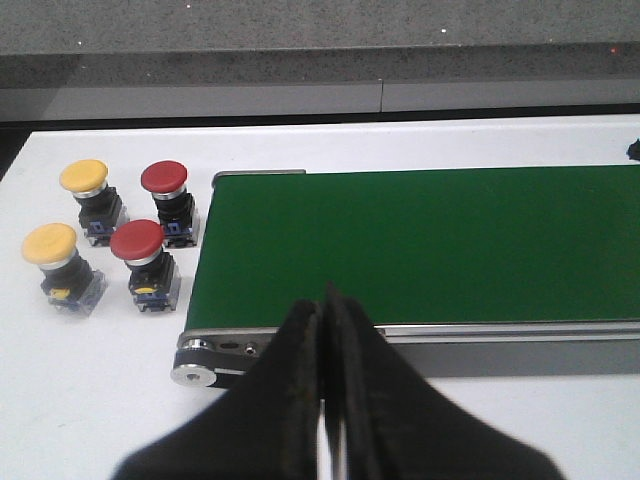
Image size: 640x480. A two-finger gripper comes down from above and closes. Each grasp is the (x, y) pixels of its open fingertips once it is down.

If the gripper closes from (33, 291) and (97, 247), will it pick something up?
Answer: Yes

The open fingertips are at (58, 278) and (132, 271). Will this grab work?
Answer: No

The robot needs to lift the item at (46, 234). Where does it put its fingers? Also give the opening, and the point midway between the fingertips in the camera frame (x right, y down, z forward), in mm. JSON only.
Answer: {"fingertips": [[25, 289], [102, 248]], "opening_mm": 60, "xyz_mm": [-198, 39, 383]}

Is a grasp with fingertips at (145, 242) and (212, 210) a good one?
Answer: No

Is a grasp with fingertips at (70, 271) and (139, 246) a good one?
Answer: No

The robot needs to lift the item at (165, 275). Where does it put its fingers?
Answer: [[108, 280], [185, 248]]

